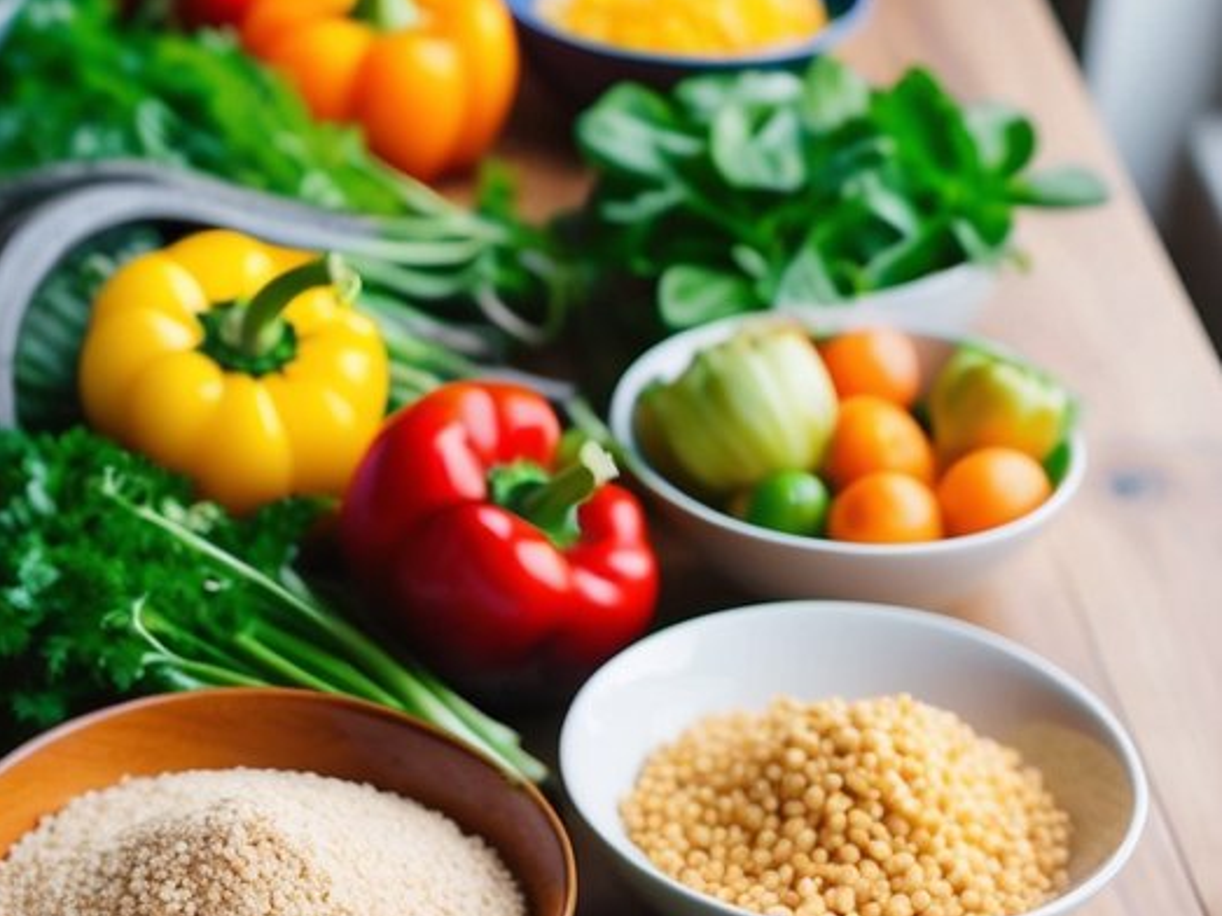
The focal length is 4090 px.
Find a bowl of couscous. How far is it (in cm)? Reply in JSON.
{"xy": [851, 793], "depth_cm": 115.2}
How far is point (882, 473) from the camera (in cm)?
128.5
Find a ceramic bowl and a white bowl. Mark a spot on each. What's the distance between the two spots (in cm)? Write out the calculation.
Ceramic bowl: pixel (248, 748), depth ≈ 119.5 cm
White bowl: pixel (851, 674), depth ≈ 122.9 cm
Offset across the image ≈ 18.2 cm
Depth offset = 122.9 − 119.5 = 3.4 cm
Total distance = √(offset across the image² + depth offset²) = √(18.2² + 3.4²) = 18.5 cm
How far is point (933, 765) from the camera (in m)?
1.154
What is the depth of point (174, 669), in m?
1.205
